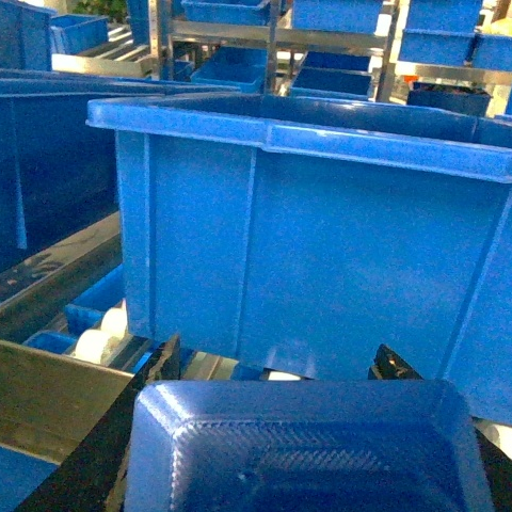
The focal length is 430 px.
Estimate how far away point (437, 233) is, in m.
0.236
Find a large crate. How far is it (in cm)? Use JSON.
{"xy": [337, 229], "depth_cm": 24.9}
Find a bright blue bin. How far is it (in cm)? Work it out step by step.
Pixel: (266, 447)
Endpoints: (131, 446), (477, 446)
Size in the image = 477 - 131 = 346 px
True size ≈ 5.1 cm
Depth = focal length · true size / size in the image = 430 · 5.1 / 346 = 6.3 cm
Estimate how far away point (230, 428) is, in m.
0.062
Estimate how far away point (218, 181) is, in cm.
25.6
